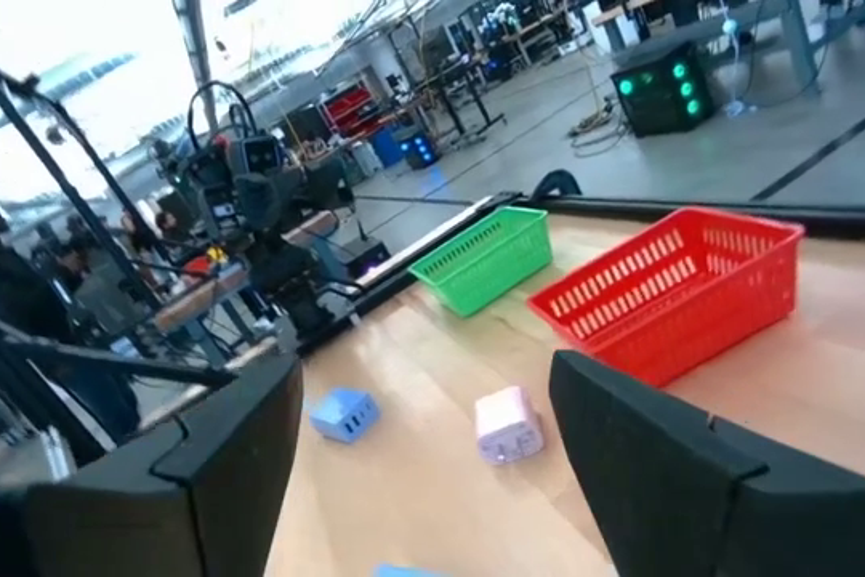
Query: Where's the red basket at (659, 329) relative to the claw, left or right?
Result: Right
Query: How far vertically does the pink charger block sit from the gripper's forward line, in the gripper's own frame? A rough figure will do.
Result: 16 centimetres down
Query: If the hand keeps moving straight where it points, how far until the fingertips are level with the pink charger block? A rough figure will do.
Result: 20 centimetres
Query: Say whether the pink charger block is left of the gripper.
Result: No
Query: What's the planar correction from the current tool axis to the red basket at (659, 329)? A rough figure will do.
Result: 16 centimetres right, then 8 centimetres down
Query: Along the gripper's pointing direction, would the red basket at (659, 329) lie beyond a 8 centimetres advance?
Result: Yes
